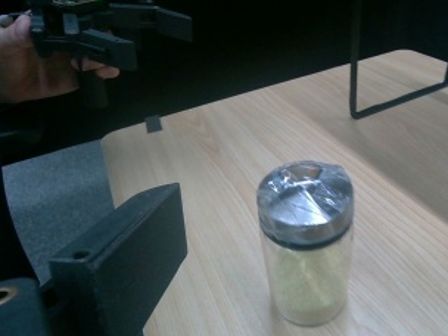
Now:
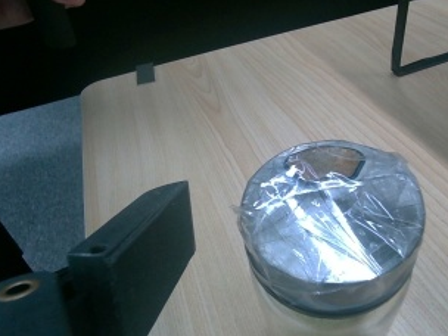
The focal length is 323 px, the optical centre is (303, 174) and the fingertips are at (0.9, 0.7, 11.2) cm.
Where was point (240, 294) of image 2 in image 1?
[248, 277]
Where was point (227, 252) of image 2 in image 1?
[235, 251]
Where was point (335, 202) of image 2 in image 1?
[306, 190]
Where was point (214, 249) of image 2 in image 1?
[224, 249]
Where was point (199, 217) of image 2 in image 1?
[211, 228]
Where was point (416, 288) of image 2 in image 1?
[370, 264]
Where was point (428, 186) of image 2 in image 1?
[377, 197]
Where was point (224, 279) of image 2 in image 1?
[234, 268]
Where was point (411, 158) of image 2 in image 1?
[366, 179]
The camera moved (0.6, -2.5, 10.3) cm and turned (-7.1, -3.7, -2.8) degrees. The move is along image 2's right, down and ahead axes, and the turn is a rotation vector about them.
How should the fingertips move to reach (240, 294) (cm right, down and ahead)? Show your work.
Match in image 1: (248, 277)
Lens distortion: small
Without the rotation = (248, 277) rotated by (7.1, 3.7, 2.8) degrees = (267, 231)
Shift in y = 231 − 294 = -63 px
Pixels from centre = 231 − 174 = 57 px
Depth = (focal length × move down − pixels from centre × move ahead) / shift = (323 × (-2.5) − 57 × 10.3) / (-63) = (-807.5 − 587.1) / (-63) = -1394.6 / (-63) = 22.1 cm
Right of the camera = (x − centre x) × depth / focal length = (240 − 303) × 22.1 / 323 = -4.3 cm
Down from the camera = (y − centre y) × depth / focal length = (294 − 174) × 22.1 / 323 = 8.2 cm
Offset = (right, down, depth) − fingertips = (-4.3, 8.2, 22.1) − (0.9, 0.7, 11.2) = (-5.2, 7.5, 10.9) cm
Is that point where the fingertips would close? no
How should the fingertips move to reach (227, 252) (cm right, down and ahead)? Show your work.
Match in image 1: (235, 251)
Lens distortion: small
Without the rotation = (235, 251) rotated by (7.1, 3.7, 2.8) degrees = (255, 206)
Shift in y = 206 − 252 = -46 px
Pixels from centre = 206 − 174 = 32 px
Depth = (focal length × move down − pixels from centre × move ahead) / shift = (323 × (-2.5) − 32 × 10.3) / (-46) = (-807.5 − 329.6) / (-46) = -1137.1 / (-46) = 24.7 cm
Right of the camera = (x − centre x) × depth / focal length = (227 − 303) × 24.7 / 323 = -5.8 cm
Down from the camera = (y − centre y) × depth / focal length = (252 − 174) × 24.7 / 323 = 6.0 cm
Offset = (right, down, depth) − fingertips = (-5.8, 6.0, 24.7) − (0.9, 0.7, 11.2) = (-6.7, 5.3, 13.5) cm
Is that point where the fingertips would close? no
